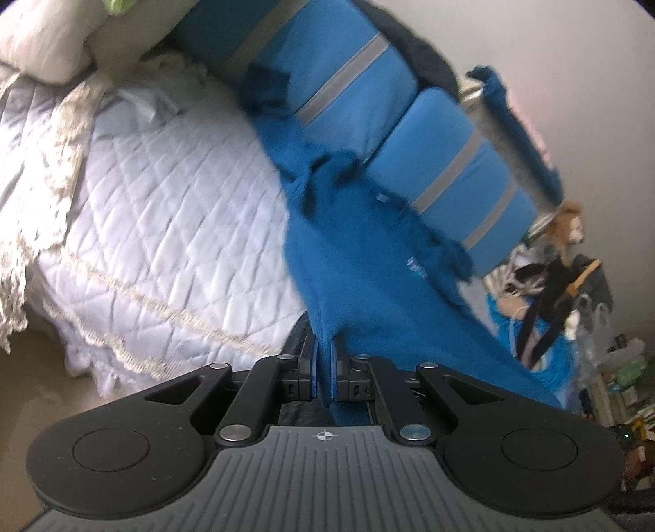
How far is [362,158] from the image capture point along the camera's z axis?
26.91 inches

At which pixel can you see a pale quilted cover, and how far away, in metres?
(156, 213), 0.282 metres

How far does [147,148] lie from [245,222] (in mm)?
166

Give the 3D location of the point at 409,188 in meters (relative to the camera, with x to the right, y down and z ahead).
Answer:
(0.216, -0.218, 0.746)

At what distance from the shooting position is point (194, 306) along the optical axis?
0.897 ft

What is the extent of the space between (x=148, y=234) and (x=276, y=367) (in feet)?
0.812

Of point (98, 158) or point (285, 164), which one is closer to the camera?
point (98, 158)

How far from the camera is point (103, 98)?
0.277 meters

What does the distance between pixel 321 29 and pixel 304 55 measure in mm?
72

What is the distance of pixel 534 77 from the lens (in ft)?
2.478

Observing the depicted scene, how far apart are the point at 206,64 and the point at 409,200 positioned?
1.962 ft

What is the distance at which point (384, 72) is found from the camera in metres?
0.578

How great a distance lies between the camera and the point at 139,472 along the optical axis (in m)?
0.040

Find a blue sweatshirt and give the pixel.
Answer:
(360, 262)

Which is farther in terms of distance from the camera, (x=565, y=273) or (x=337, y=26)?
(x=565, y=273)

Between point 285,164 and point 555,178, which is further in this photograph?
point 555,178

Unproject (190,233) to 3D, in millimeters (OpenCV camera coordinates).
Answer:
(-145, -41, 301)

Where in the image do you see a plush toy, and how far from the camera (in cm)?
(567, 221), 101.3 cm

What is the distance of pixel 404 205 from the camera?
2.306ft

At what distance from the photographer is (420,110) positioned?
2.142 feet
